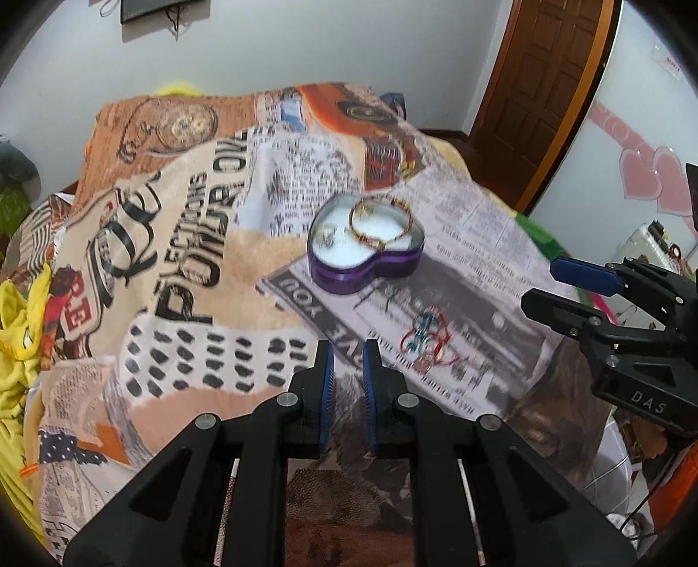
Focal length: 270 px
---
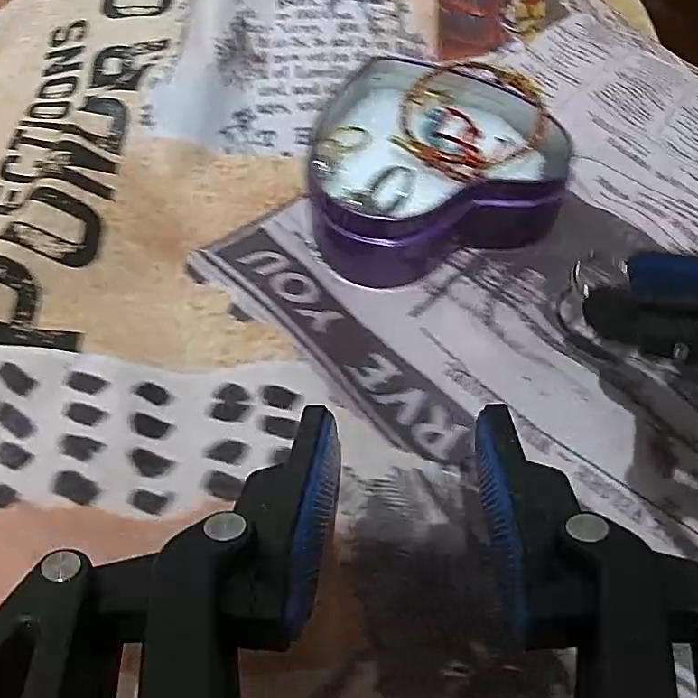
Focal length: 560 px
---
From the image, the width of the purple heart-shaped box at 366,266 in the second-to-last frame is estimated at 9.6 cm.
